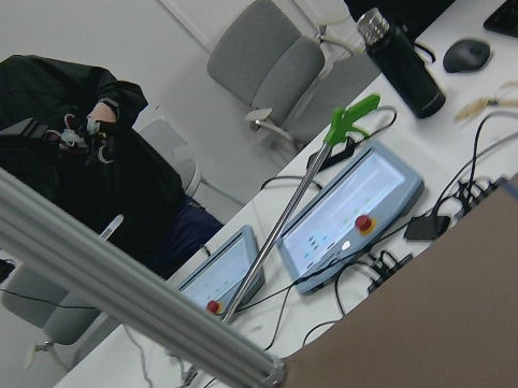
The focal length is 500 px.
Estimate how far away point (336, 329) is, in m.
0.676
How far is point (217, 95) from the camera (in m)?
2.380
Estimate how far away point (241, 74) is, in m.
2.168
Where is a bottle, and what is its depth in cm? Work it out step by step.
Position in the image: (391, 51)
Edge pixels: (363, 14), (437, 110)
Size in pixels = sqrt((437 - 363)^2 + (110 - 14)^2) = 121 px
Physical size ≈ 23.5 cm
Depth = focal length * physical size / size in pixels = 500 * 23.5 / 121 = 97.1 cm
